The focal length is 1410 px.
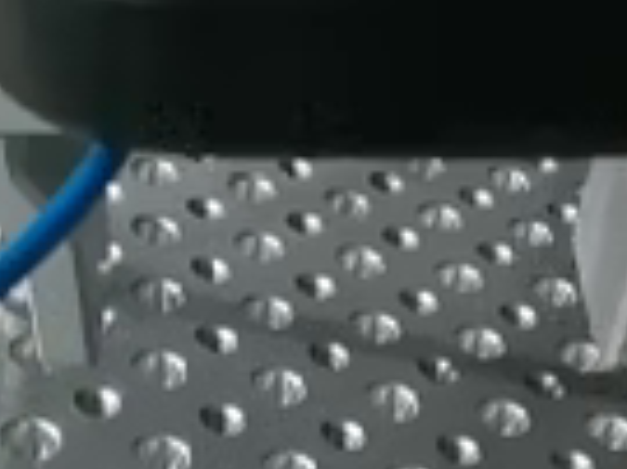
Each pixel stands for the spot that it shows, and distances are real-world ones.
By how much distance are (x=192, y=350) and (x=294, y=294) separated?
28 mm

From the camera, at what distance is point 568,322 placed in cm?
27.1

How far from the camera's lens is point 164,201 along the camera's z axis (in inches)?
10.58

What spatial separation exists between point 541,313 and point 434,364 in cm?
3.1

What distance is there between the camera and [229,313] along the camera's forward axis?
9.68 inches

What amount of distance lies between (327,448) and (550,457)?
39 millimetres

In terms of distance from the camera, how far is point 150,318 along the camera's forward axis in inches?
9.38

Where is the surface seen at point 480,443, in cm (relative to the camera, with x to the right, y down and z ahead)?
(2.8, 3.5, 23.4)

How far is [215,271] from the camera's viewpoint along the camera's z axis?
0.26 meters

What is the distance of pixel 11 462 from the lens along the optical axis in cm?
20.3

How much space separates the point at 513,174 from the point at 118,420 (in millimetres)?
130

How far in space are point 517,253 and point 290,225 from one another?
0.05 meters

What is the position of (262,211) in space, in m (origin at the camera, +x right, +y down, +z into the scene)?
(-0.010, -0.005, 0.276)

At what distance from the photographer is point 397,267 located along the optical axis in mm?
272

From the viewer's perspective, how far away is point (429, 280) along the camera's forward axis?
270 mm

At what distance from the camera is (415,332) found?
0.840 ft

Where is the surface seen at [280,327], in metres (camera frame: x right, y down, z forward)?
(-0.006, 0.016, 0.247)
